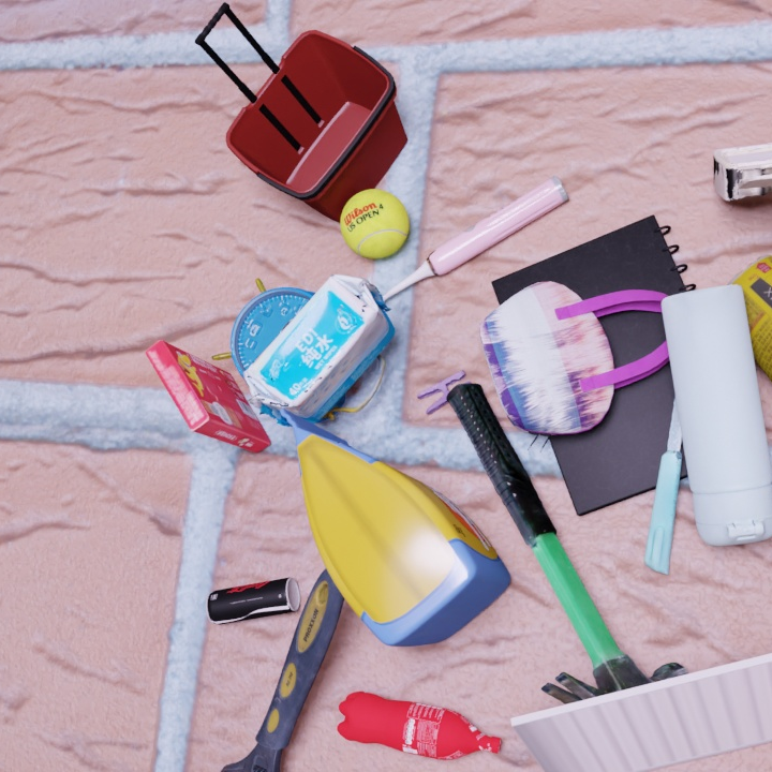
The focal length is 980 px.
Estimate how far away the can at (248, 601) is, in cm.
90.2
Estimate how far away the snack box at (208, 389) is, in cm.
89.8
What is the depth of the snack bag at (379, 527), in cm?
82.4
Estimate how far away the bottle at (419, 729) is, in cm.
83.8
